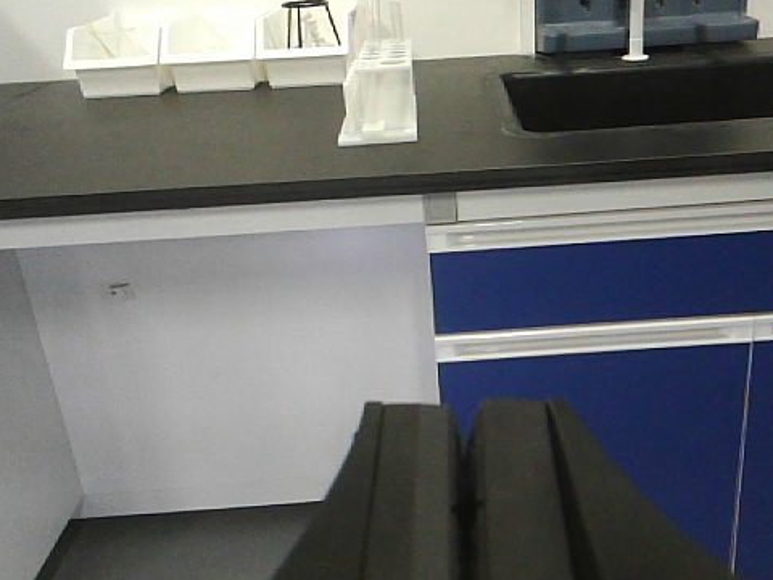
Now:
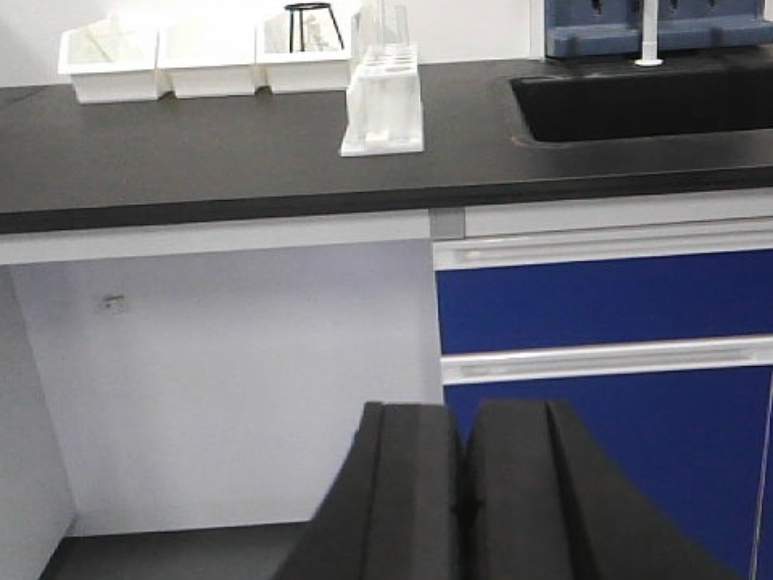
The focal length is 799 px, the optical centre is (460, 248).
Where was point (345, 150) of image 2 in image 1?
[342, 140]
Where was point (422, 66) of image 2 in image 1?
[416, 62]
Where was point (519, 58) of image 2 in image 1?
[510, 54]
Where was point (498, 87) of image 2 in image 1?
[489, 81]
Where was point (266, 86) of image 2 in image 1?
[265, 81]
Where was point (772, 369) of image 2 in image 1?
[749, 347]
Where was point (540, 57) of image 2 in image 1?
[530, 52]
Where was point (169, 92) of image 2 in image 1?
[171, 87]
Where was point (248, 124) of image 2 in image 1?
[249, 117]
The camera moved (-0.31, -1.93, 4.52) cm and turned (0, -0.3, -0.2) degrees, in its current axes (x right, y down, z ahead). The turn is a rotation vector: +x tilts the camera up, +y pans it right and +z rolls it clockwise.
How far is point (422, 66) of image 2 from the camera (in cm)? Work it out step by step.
Same point in image 1: (416, 62)
Lens distortion: small
Corrected for the turn = (416, 62) rotated by (0, 0.3, 0.2) degrees = (421, 62)
Disparity in y = 62 − 66 = -4 px, too small to triangulate
Estimated depth ≈ 150.4 cm
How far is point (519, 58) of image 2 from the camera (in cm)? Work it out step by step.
Same point in image 1: (510, 54)
Lens distortion: small
Corrected for the turn = (510, 54) rotated by (0, 0.3, 0.2) degrees = (515, 54)
Disparity in x = 515 − 519 = -4 px, too small to triangulate
Estimated depth ≈ 152.5 cm
